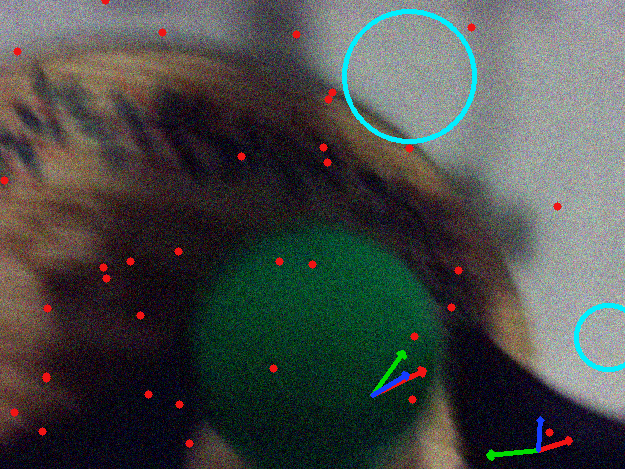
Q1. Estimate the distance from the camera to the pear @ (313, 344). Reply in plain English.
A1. Looks like 10.4 cm.

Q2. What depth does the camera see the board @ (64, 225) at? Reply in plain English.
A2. It's 12.8 cm away.

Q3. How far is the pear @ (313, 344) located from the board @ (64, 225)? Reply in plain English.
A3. That's roughly 8.1 cm.

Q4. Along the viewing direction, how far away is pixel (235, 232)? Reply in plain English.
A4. Roughly 13.6 cm from the viewpoint.

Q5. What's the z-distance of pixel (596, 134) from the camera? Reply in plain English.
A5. 14.9 cm from the camera.

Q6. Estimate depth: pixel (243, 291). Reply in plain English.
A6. Maybe 11.1 cm.

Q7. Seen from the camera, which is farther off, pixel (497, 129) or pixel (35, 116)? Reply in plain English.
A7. Pixel (497, 129) is farther.

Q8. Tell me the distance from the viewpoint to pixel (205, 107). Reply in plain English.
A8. Maybe 12.3 cm.

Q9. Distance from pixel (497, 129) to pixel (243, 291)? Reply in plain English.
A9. My estimate is 9.3 cm.

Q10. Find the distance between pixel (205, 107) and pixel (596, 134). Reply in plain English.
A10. I get 13.2 cm.

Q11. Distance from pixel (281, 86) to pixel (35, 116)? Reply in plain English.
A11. Around 6.9 cm, point to point.

